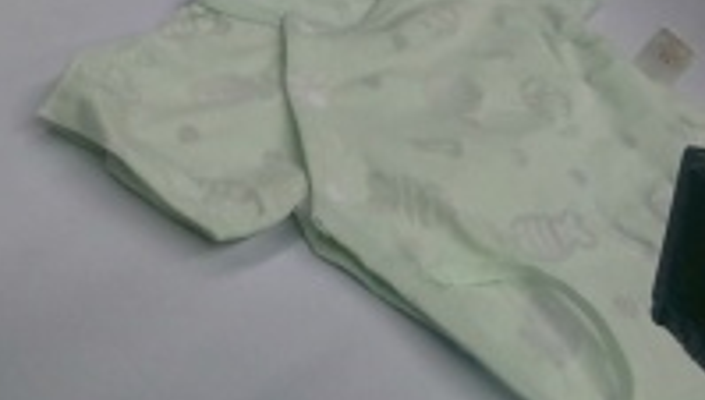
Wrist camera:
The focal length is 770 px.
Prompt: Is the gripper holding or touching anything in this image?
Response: The gripper does not appear to be holding anything, as only a dark part is visible at the right edge.

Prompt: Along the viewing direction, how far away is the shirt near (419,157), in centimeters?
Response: 29.5

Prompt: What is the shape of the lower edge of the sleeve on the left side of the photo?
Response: The lower edge of the sleeve runs diagonally and then curves round at its corner.

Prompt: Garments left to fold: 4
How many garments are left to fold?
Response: There are 4 garments left to fold.

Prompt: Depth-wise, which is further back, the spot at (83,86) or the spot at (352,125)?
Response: spot at (352,125)

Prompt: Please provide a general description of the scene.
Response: A pale green garment with a faint printed pattern lies on a plain, light-coloured surface. A dark object, probably part of the gripper, intrudes at the right edge, and a small brownish item is visible near the upper right. The image is somewhat blurry.

